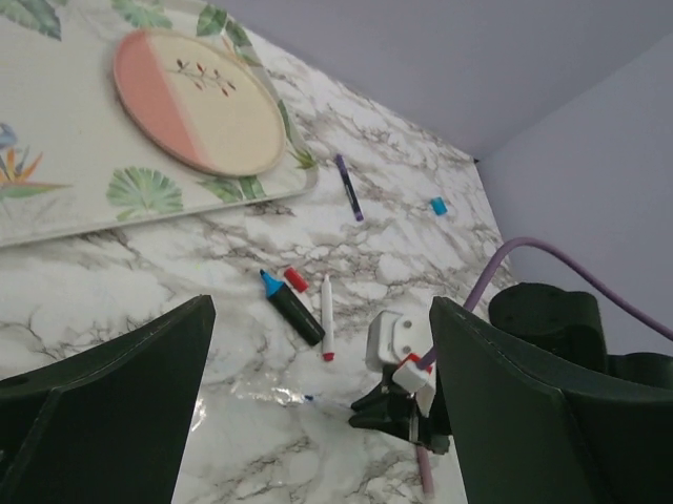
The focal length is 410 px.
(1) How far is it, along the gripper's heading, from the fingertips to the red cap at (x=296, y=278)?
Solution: 7.8 in
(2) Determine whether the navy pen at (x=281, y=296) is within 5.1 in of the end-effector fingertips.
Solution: no
